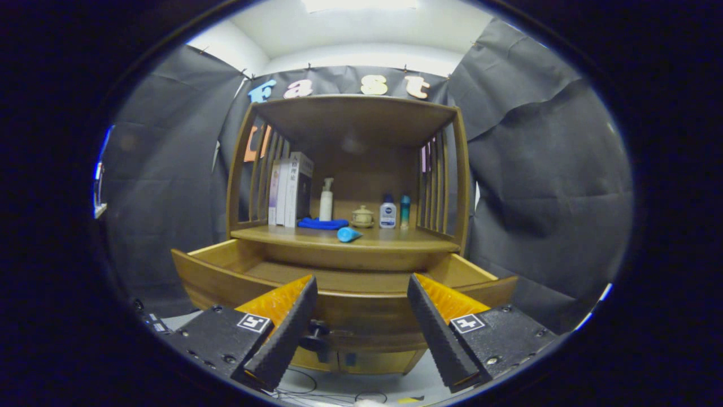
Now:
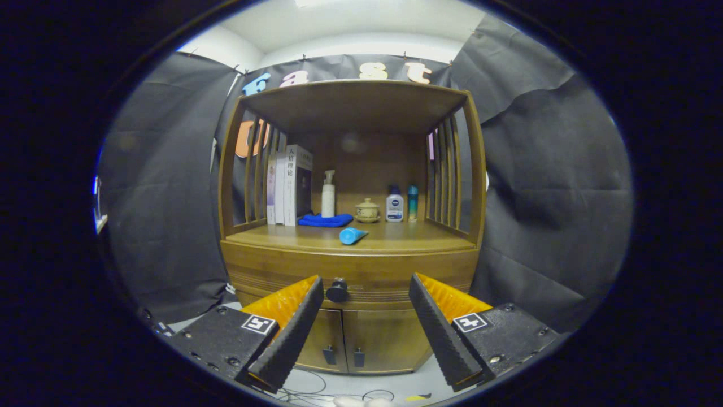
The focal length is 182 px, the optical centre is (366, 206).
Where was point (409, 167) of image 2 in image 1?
[402, 178]
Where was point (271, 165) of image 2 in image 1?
[276, 170]
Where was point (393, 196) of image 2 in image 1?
[387, 204]
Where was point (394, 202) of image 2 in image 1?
[387, 210]
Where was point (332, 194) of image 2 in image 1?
[330, 200]
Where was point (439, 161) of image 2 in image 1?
[430, 174]
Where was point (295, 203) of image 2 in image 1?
[296, 206]
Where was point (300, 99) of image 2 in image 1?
[305, 110]
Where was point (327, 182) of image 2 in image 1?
[326, 189]
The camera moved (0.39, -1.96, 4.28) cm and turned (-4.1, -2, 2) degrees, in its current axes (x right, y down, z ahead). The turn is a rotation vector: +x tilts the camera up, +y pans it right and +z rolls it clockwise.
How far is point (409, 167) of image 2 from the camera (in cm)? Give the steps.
Match in image 1: (402, 178)
Lens distortion: too large to triangulate
Depth by eye ≈ 63.7 cm
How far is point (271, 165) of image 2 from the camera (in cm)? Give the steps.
Match in image 1: (276, 170)
Lens distortion: too large to triangulate
Depth by eye ≈ 48.3 cm
